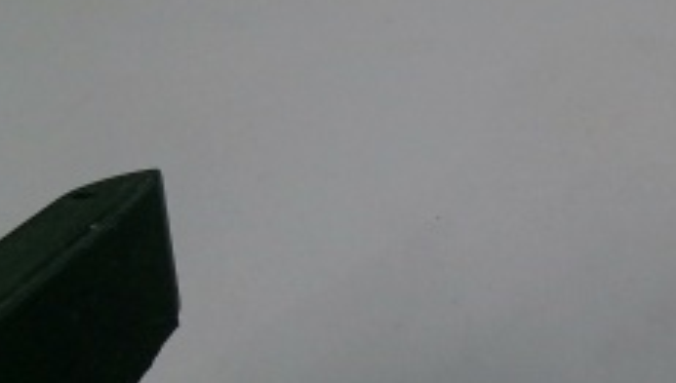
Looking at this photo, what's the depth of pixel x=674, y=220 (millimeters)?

In camera coordinates, pixel x=674, y=220 has a depth of 175 mm.

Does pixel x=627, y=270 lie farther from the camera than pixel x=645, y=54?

no

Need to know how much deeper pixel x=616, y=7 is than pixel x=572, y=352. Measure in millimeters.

The extra depth of pixel x=616, y=7 over pixel x=572, y=352 is 81 mm.

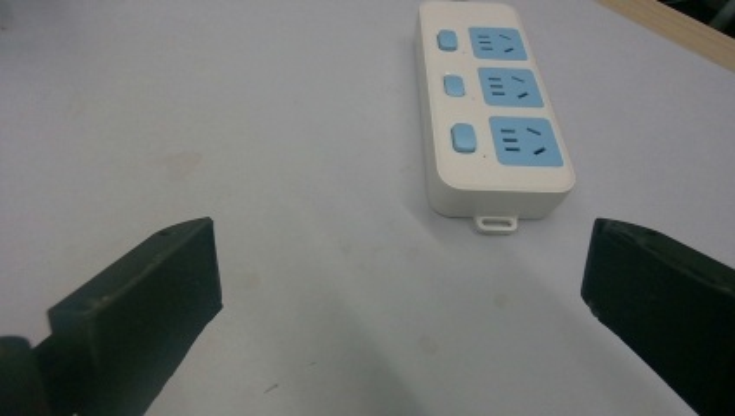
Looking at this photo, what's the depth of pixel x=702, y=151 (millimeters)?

In camera coordinates, pixel x=702, y=151 has a depth of 237 mm.

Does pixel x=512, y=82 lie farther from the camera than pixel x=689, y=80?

no

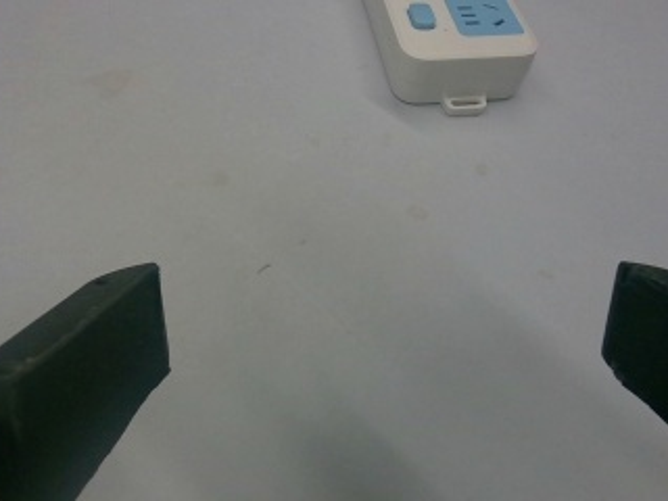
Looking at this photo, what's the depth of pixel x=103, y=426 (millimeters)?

In camera coordinates, pixel x=103, y=426 has a depth of 73 mm.

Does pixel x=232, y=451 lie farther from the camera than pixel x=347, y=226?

no

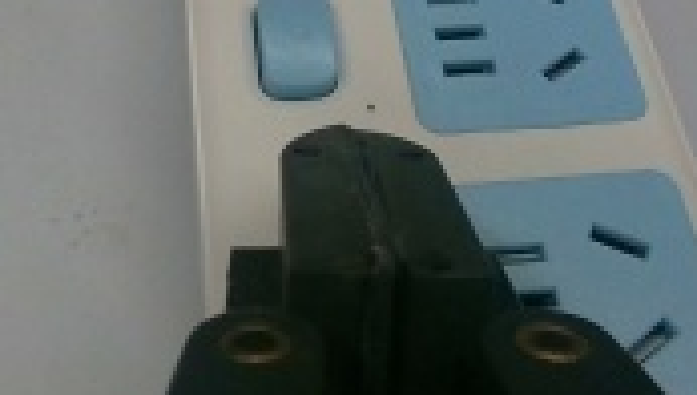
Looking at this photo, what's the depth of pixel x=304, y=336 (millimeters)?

In camera coordinates, pixel x=304, y=336 has a depth of 71 mm.

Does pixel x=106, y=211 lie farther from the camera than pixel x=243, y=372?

yes

